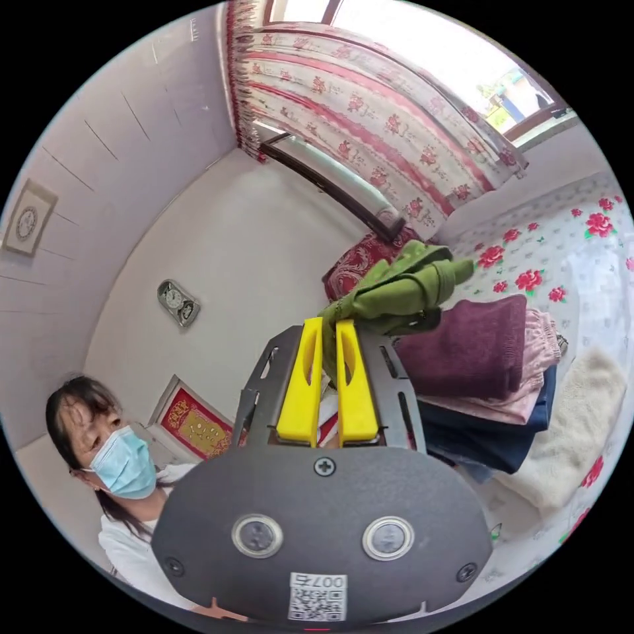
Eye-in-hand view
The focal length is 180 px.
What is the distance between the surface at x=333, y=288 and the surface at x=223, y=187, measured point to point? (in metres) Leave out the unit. 1.881
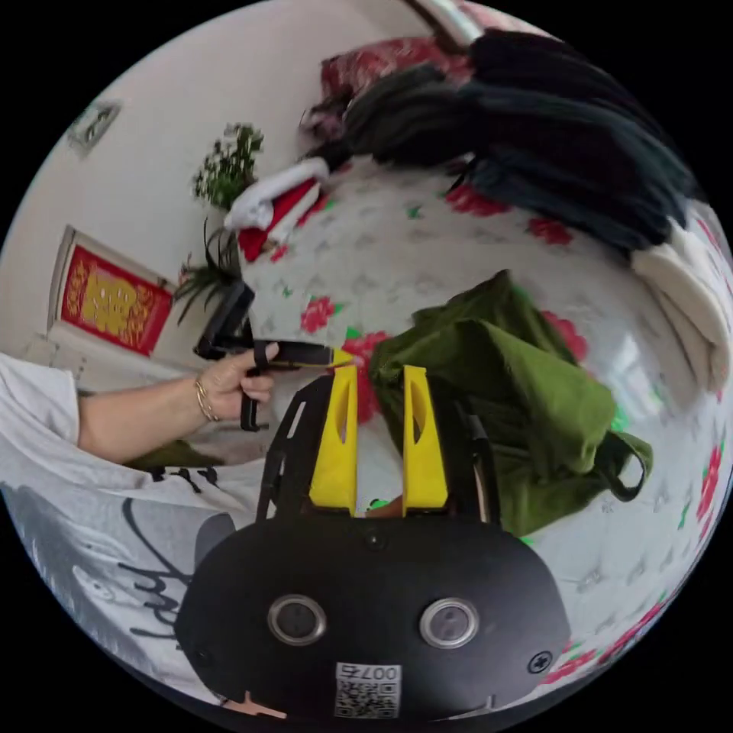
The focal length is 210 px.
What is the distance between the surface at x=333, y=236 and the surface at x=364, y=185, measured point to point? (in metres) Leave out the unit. 0.268
